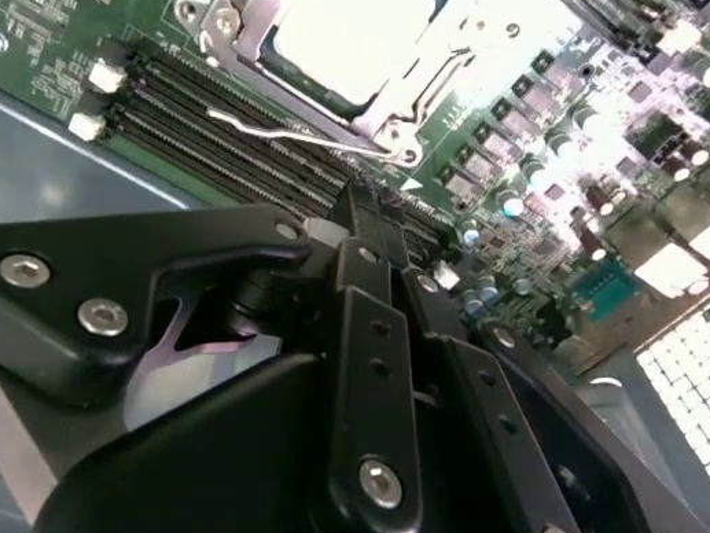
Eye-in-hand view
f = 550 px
closer: the cpu seen at (346, 8) or pixel (684, 236) = The cpu seen at (346, 8)
dist the cpu seen at (346, 8) to pixel (253, 290) = 11.0 centimetres
3D distance between pixel (84, 227) and pixel (587, 382) = 21.6 centimetres
distance from camera to pixel (510, 518) = 6.8 centimetres
